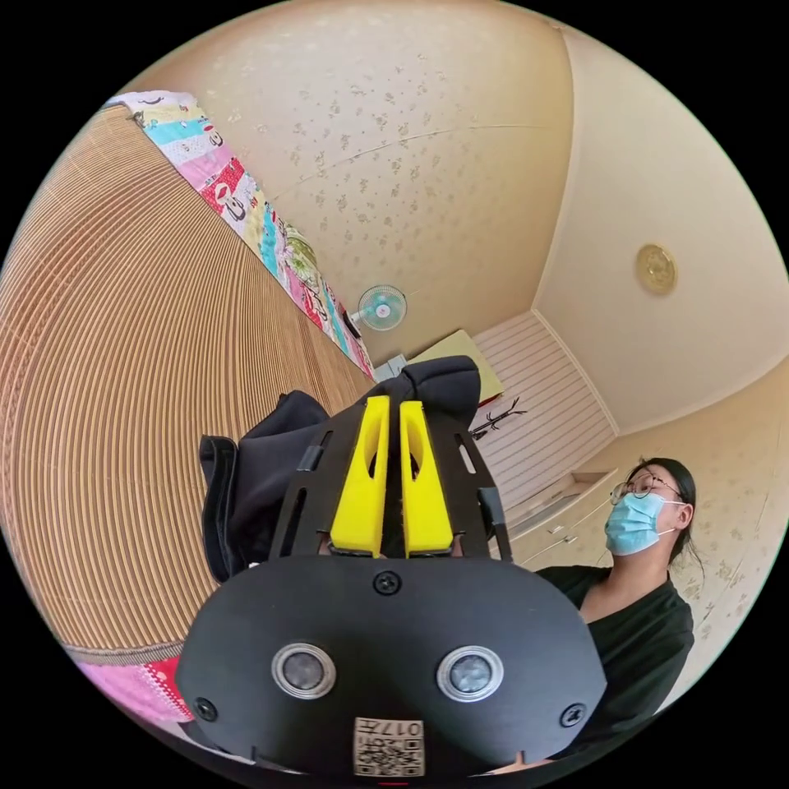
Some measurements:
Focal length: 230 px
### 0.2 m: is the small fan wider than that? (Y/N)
Y

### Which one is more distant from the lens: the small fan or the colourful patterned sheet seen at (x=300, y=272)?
The small fan

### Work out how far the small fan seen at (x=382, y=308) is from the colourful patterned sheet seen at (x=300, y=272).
~0.82 m

